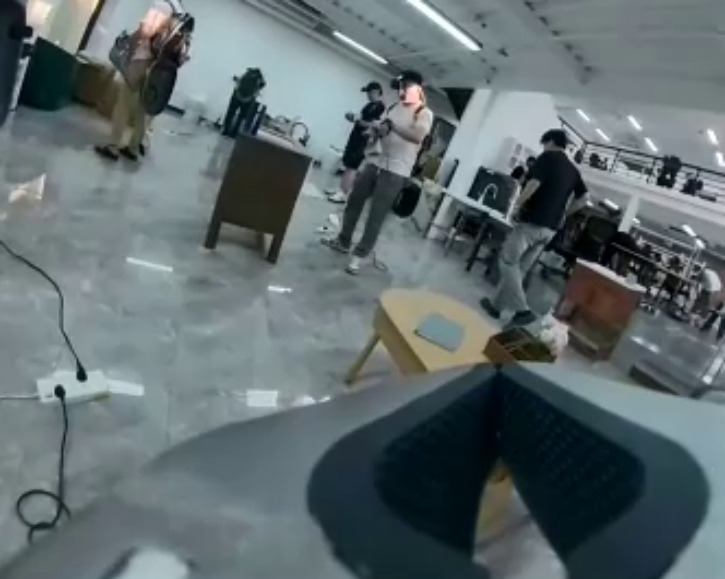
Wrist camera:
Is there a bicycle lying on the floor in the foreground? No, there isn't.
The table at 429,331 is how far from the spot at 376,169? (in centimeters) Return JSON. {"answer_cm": 172}
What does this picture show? It shows a gripper's view of a bright, open workspace where several people are standing or walking around furniture.
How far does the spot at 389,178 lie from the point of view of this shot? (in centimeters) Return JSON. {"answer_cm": 245}
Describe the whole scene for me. A large indoor workspace with a shiny grey floor is seen at a tilt, with several people standing or walking among pieces of wooden furniture. A power strip with black cables lies on the floor at the left, and two dark gripper fingers fill the bottom of the view. On the right there are desks and an upper level with a railing.
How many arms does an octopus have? An octopus has eight arms.
